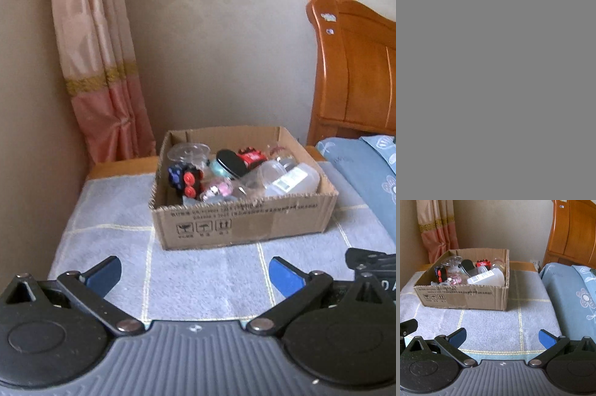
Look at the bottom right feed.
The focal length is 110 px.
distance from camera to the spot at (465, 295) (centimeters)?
24.7 centimeters
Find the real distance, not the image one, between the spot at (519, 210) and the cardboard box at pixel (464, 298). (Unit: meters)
0.814 meters
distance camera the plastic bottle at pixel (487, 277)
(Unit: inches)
10.0 inches
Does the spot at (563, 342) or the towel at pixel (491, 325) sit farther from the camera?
the towel at pixel (491, 325)
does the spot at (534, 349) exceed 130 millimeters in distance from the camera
yes
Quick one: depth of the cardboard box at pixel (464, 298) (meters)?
0.254 meters
